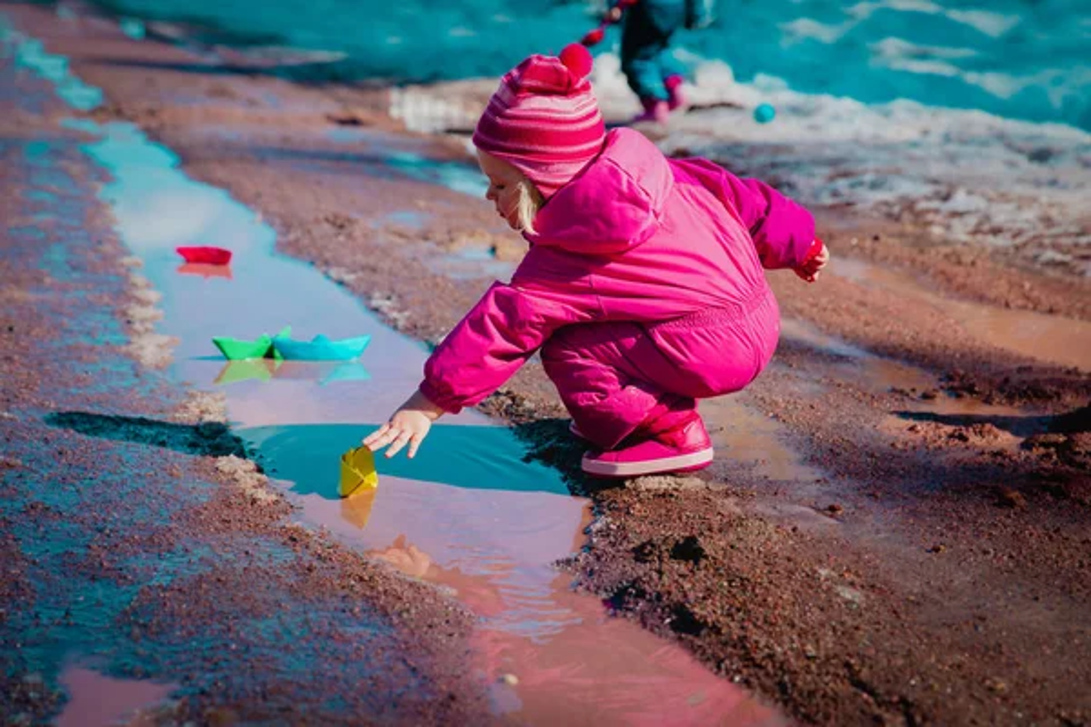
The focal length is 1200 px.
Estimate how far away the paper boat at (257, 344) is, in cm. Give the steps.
Edges: (214, 345), (290, 333)
True size ≈ 26.9 cm
Apparent size = √((290 − 214)² + (345 − 333)²) = 77 px
Depth = focal length × true size / apparent size = 1200 × 26.9 / 77 = 419.2 cm
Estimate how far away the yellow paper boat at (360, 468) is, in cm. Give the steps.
Edges: (358, 446), (358, 494)
True size ≈ 12.6 cm
Apparent size = 494 − 446 = 48 px
Depth = focal length × true size / apparent size = 1200 × 12.6 / 48 = 315.0 cm
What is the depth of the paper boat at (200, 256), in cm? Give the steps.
Edges: (175, 252), (232, 256)
True size ≈ 25.4 cm
Apparent size = √((232 − 175)² + (256 − 252)²) = 57 px
Depth = focal length × true size / apparent size = 1200 × 25.4 / 57 = 534.7 cm
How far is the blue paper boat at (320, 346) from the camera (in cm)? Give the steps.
Edges: (270, 347), (367, 347)
True size ≈ 34.0 cm
Apparent size = 367 − 270 = 97 px
Depth = focal length × true size / apparent size = 1200 × 34.0 / 97 = 420.6 cm
